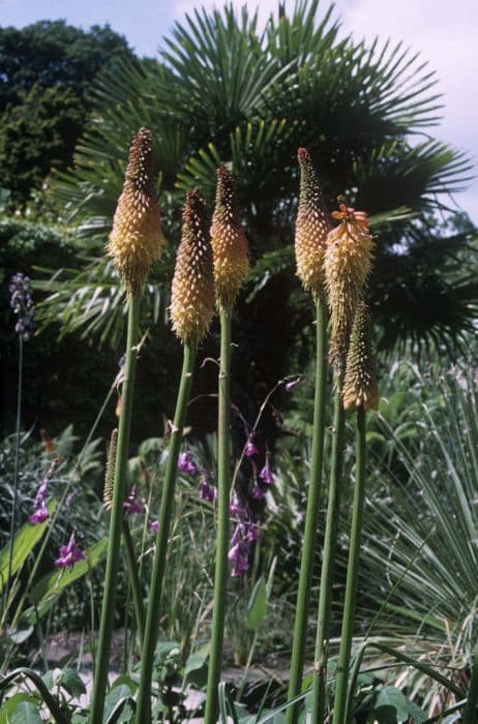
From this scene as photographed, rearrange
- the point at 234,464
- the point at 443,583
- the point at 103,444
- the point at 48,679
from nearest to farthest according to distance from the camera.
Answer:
the point at 48,679, the point at 443,583, the point at 234,464, the point at 103,444

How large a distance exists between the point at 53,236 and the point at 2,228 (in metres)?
0.60

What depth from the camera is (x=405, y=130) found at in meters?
7.79

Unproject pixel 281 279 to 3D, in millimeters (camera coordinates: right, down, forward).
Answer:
(352, -675, 7352)

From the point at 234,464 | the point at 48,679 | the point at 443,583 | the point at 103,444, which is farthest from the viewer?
the point at 103,444

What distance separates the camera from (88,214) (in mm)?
7691

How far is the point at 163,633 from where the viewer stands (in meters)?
4.05

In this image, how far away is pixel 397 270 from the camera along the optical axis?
300 inches

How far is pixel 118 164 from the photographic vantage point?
24.6 feet

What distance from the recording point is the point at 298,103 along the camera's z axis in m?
7.37

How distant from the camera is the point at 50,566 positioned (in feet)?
22.1

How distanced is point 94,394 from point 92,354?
1.96ft

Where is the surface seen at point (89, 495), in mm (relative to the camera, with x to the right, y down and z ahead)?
(-1315, 1178, 7875)

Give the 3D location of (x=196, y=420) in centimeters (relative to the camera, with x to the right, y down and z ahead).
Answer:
(-42, 57, 869)

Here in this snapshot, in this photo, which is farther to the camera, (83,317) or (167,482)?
(83,317)

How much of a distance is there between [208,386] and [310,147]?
2.53 metres

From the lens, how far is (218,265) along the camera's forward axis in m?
1.91

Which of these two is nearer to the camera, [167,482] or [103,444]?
[167,482]

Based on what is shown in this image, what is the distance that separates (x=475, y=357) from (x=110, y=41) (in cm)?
2677

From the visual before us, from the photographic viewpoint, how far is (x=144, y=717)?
1653 mm

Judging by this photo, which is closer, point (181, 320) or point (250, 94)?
point (181, 320)

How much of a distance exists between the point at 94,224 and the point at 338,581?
4.03 m

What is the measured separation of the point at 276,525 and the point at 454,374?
2.51 m
